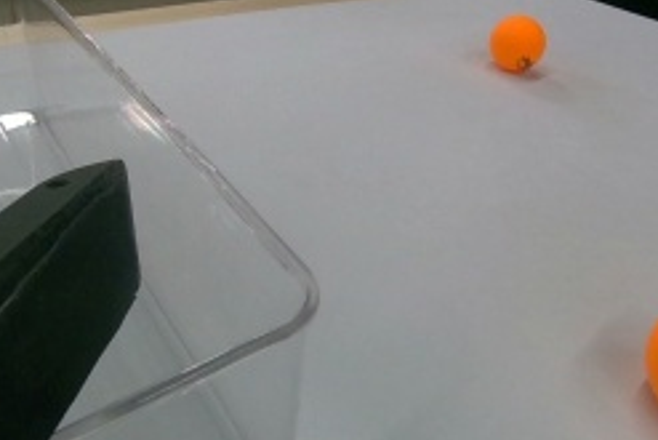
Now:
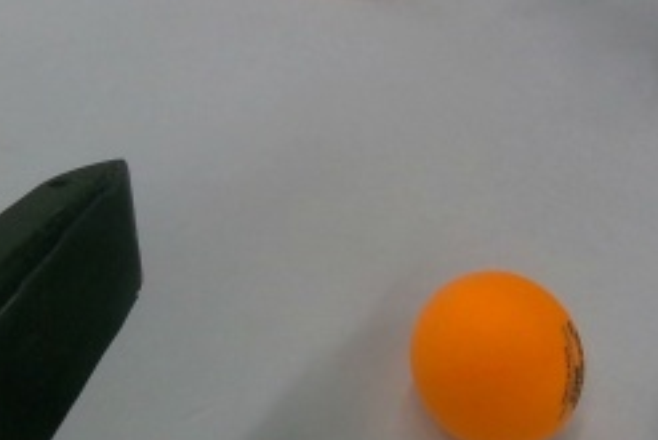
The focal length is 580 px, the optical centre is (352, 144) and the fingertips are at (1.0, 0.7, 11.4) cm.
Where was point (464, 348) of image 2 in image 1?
out of view
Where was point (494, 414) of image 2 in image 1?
out of view
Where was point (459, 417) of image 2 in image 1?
out of view
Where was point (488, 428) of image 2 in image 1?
out of view
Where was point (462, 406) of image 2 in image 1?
out of view
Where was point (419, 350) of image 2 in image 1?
[652, 358]
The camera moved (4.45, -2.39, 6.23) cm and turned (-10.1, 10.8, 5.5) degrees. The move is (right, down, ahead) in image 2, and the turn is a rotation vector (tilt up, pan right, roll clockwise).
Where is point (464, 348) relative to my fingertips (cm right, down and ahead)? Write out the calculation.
In image 1: out of view, so can't triangulate
Depth ≈ 12.8 cm
Right of the camera = (x - centre x) * depth / focal length = (464 - 352) * 12.8 / 580 = 2.5 cm
Down from the camera = (y - centre y) * depth / focal length = (348 - 144) * 12.8 / 580 = 4.5 cm
Offset = (right, down, depth) - fingertips = (2.5, 4.5, 12.8) - (1.0, 0.7, 11.4) = (1.5, 3.8, 1.4) cm
Between the fingers? no
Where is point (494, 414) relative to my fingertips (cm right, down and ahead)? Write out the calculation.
In image 1: out of view, so can't triangulate
Depth ≈ 12.4 cm
Right of the camera = (x - centre x) * depth / focal length = (494 - 352) * 12.4 / 580 = 3.0 cm
Down from the camera = (y - centre y) * depth / focal length = (414 - 144) * 12.4 / 580 = 5.8 cm
Offset = (right, down, depth) - fingertips = (3.0, 5.8, 12.4) - (1.0, 0.7, 11.4) = (2.0, 5.1, 1.0) cm
Between the fingers? no
